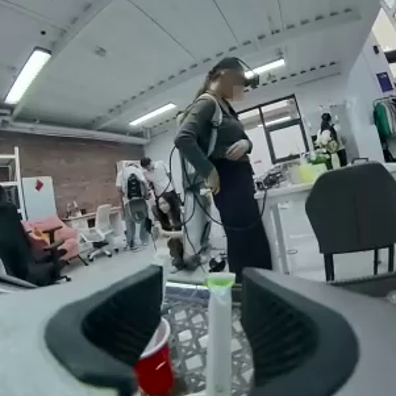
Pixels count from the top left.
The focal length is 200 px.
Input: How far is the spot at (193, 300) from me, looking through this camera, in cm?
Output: 39.8
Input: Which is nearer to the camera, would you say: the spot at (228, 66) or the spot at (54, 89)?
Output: spot at (228, 66)
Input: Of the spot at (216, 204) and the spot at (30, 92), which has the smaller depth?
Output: spot at (216, 204)
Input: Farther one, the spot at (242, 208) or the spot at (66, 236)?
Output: spot at (66, 236)
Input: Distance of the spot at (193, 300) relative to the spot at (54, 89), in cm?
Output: 383.4
